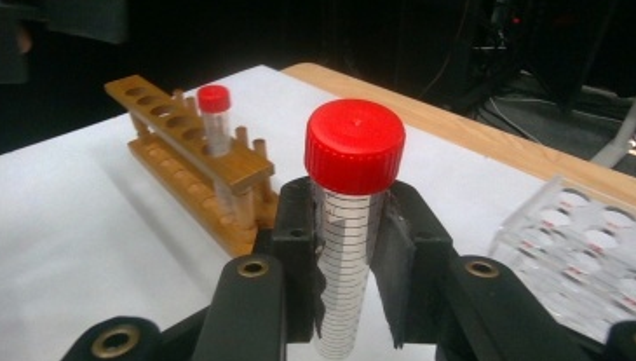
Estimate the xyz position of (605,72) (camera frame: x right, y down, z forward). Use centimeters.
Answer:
(136.0, -51.1, 183.0)

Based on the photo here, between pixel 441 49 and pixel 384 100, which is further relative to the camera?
pixel 441 49

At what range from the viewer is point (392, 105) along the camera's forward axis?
0.55m

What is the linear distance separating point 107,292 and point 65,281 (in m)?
0.04

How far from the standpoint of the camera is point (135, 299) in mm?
272

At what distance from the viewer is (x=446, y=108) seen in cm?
163.7

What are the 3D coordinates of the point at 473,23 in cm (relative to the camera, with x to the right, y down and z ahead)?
(56.6, -57.3, 140.6)

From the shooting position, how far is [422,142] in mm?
427

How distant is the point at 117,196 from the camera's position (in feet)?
1.21

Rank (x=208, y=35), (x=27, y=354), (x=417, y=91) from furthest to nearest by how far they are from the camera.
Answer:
(x=417, y=91) → (x=208, y=35) → (x=27, y=354)

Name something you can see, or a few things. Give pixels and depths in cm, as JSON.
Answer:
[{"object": "red-capped tube", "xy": [349, 234], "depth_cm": 7.9}]

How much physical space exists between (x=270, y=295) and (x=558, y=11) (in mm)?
2026

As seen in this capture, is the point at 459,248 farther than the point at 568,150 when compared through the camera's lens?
No

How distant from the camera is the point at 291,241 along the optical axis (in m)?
0.07

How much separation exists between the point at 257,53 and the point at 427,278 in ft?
4.73

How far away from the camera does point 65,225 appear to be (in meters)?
0.34

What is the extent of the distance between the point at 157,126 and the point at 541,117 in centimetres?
182.4

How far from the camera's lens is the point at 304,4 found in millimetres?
1517
